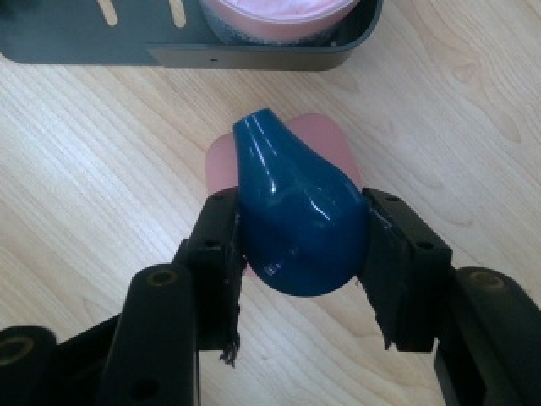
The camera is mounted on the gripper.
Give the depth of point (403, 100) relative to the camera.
I'd estimate 23.4 cm.
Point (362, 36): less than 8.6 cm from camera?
No
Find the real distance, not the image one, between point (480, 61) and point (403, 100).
Best guess: 5.5 cm.
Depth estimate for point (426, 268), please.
7.5 cm, roughly.
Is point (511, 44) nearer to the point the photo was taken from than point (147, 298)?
No
